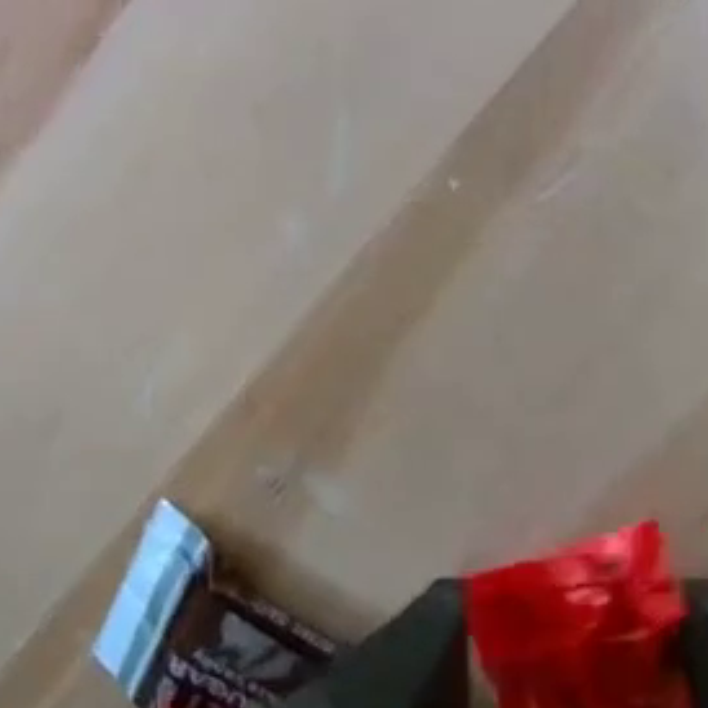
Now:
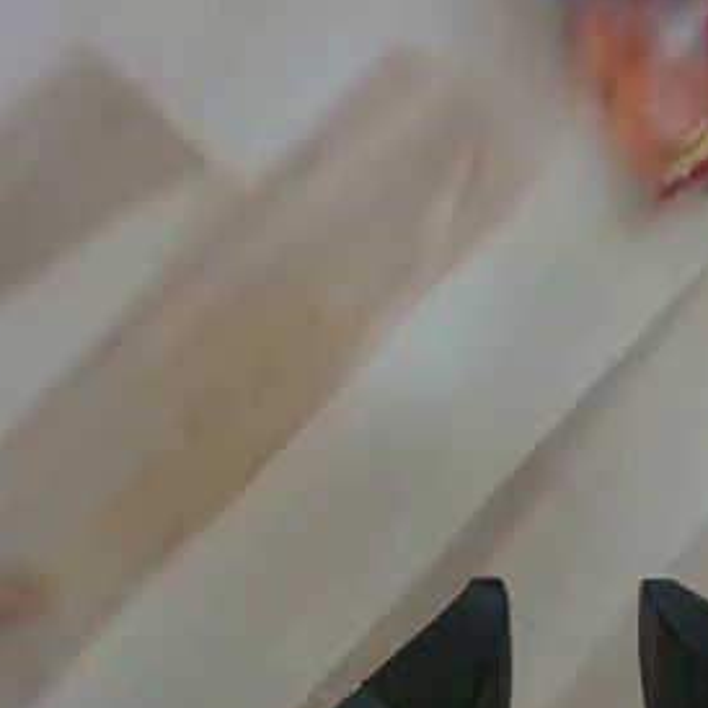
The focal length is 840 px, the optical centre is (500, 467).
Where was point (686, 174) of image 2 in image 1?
out of view
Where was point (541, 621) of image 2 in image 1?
[588, 349]
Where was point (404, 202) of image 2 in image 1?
out of view
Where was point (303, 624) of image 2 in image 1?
[180, 317]
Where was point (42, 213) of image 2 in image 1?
out of view
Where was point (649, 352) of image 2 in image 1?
out of view
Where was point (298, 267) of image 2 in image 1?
out of view
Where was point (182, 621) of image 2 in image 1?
[6, 297]
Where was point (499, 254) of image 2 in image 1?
out of view
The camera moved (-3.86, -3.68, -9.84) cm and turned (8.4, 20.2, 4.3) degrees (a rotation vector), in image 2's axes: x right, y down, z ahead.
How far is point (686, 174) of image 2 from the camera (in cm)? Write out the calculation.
In image 1: out of view, so can't triangulate
Depth by eye ~ 19.0 cm
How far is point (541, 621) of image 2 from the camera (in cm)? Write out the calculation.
In image 1: (588, 349)
Lens distortion: small
Corrected for the turn = (588, 349) rotated by (-8.4, -20.2, -4.3) degrees = (283, 478)
Disparity in x = 283 - 541 = -258 px
Pixels from centre = 283 - 500 = -217 px
Depth = (focal length * move right - pixels from centre * move ahead) / disparity = (840 * (-3.86) - (-217) * (-9.84)) / (-258) = (-3242.4 - 2135.28) / (-258) = -5377.68 / (-258) = 20.8 cm
